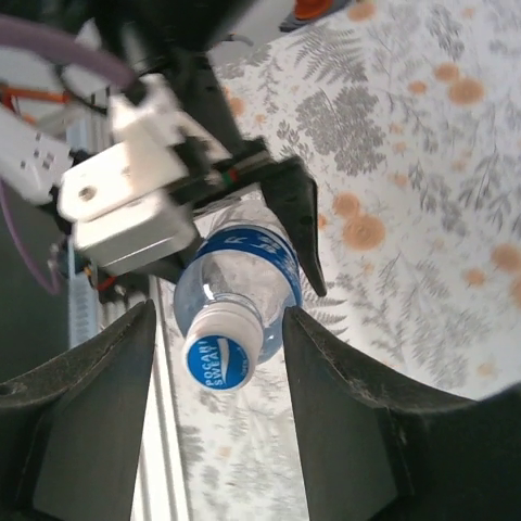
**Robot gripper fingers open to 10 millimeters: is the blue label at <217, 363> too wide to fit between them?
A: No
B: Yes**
B

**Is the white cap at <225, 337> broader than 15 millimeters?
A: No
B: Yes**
B

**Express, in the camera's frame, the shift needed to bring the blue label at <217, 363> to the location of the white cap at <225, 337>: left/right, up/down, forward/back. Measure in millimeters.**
Right 3 millimeters, up 11 millimeters, back 3 millimeters.

